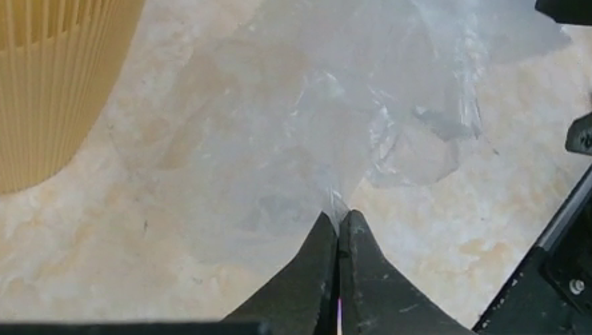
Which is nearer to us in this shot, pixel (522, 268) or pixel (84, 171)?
pixel (84, 171)
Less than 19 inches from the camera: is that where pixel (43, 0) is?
yes
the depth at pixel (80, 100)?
~12.6 inches
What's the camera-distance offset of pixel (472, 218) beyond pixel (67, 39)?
~10.9 inches
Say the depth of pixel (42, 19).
~8.2 inches
